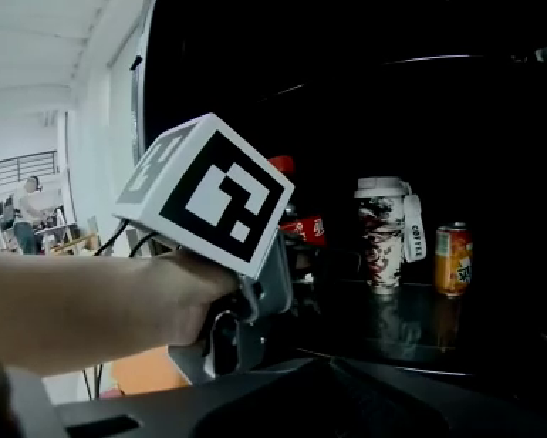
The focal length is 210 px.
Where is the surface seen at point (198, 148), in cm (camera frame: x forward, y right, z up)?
(10.3, -3.6, 3.3)

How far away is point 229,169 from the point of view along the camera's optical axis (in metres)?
0.114

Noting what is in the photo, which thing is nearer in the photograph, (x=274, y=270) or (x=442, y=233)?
(x=274, y=270)

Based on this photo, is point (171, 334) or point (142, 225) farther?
point (171, 334)

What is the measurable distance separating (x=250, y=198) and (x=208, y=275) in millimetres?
51

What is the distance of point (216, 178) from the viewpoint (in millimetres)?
109

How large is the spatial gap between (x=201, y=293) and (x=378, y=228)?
10.27 inches

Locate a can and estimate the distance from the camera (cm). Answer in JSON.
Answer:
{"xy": [452, 256], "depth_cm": 23.5}

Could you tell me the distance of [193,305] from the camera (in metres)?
0.122

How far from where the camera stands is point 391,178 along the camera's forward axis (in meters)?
0.278

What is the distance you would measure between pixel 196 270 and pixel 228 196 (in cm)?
4.8

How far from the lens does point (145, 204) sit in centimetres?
8.9

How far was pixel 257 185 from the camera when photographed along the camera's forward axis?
0.124 metres

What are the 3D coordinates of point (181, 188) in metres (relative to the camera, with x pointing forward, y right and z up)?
(0.098, -0.041, 0.014)

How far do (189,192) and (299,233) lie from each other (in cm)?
11.3

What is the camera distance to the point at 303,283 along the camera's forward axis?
6.52 inches

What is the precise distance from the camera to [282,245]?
0.134m

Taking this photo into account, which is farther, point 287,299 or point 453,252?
point 453,252

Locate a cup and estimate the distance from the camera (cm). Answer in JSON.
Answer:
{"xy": [380, 233], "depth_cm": 29.1}
